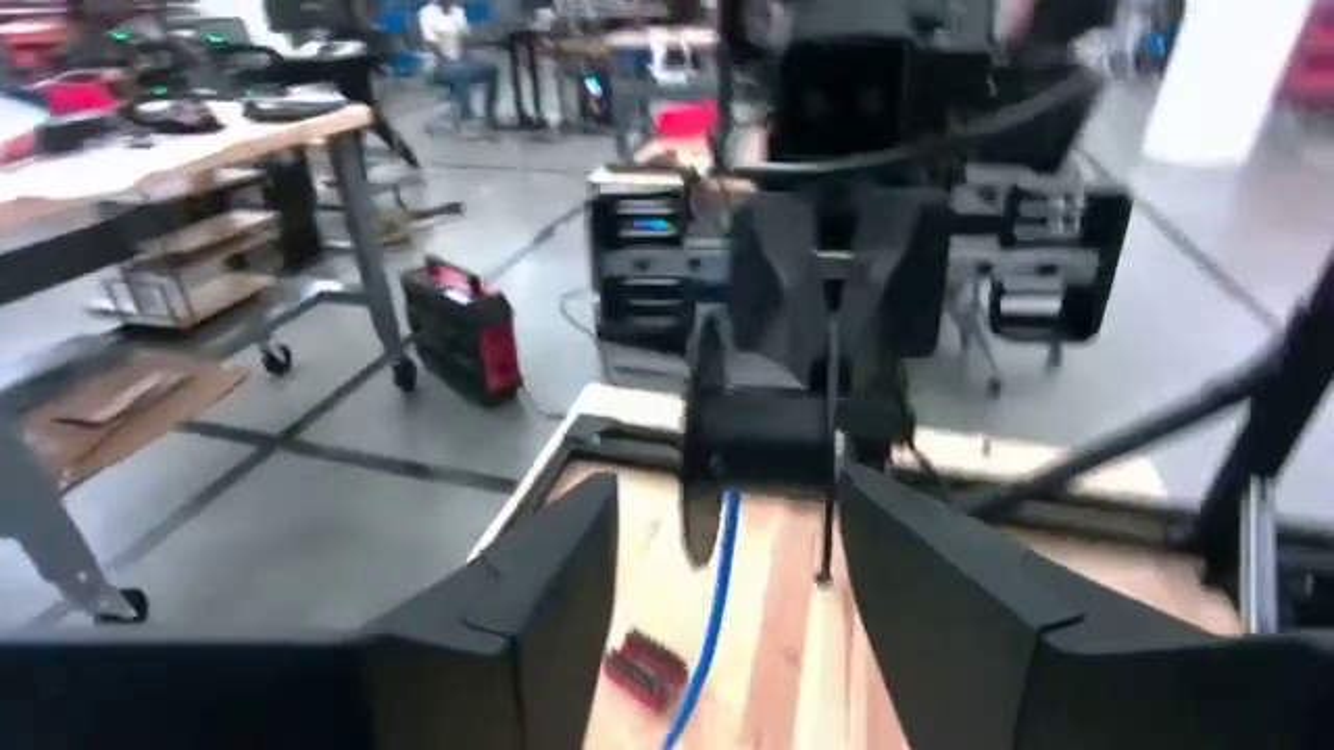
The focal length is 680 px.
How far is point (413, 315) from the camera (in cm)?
256.2
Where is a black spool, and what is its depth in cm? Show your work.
Location: (757, 438)
Edge pixels: (685, 440), (834, 450)
Apparent span = √((834 - 685)² + (450 - 440)²) = 149 px
Physical span ≈ 4.0 cm
Distance from the camera = focal length · physical span / apparent span = 680 · 4.0 / 149 = 18.3 cm
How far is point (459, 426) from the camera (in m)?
2.345
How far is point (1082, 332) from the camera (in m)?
0.238
